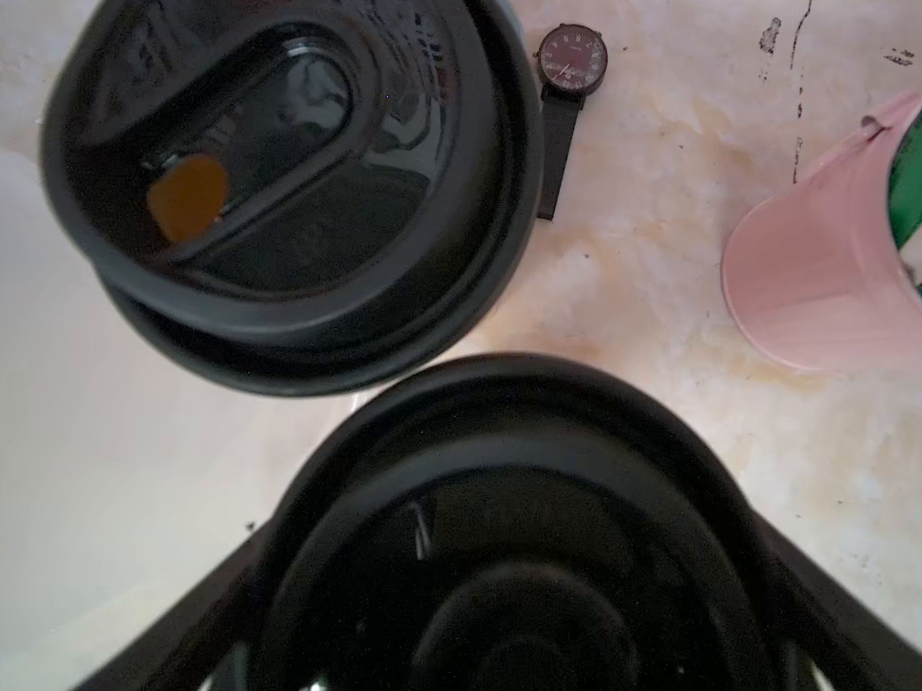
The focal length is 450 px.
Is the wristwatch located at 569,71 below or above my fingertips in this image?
Above.
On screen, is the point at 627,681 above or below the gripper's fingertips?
Below.
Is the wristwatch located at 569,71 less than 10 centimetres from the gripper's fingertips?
No.
